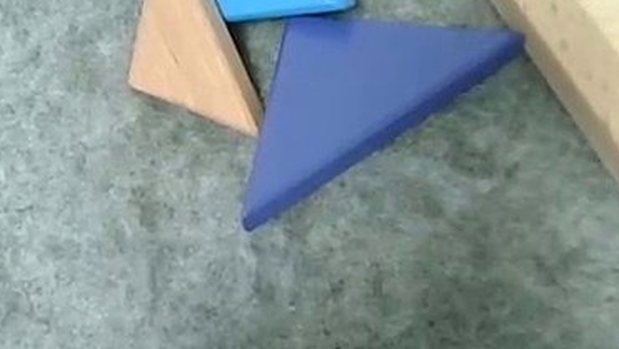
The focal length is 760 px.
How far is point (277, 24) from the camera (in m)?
0.151
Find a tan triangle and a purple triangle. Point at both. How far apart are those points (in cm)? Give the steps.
Tan triangle: at (187, 44), depth: about 14.6 cm
Purple triangle: at (362, 85), depth: about 14.0 cm
Gap in the image plane: about 3.4 cm
Depth gap = 14.6 - 14.0 = 0.6 cm
Straight-line distance = sqrt(gap in the image plane^2 + depth gap^2) = sqrt(3.4^2 + 0.6^2) = 3.5 cm
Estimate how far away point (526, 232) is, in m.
0.130
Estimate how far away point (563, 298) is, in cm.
12.6
